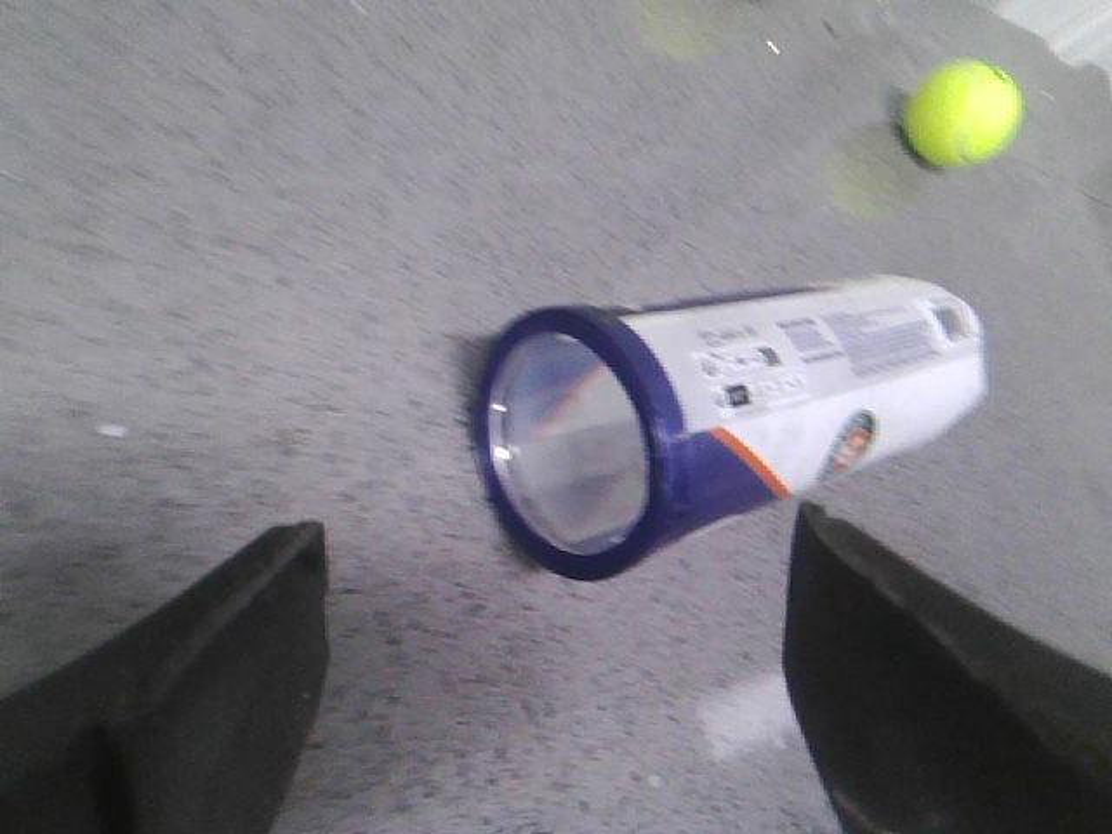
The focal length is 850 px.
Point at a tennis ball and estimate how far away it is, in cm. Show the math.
Position in the image: (963, 113)
Endpoints: (926, 77), (1000, 151)
Apparent size = √((1000 - 926)² + (151 - 77)²) = 105 px
True size ≈ 6.7 cm
Distance from the camera = focal length × true size / apparent size = 850 × 6.7 / 105 = 54.2 cm
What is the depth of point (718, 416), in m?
0.228
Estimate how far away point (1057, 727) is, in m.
0.065
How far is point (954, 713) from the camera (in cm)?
7.5
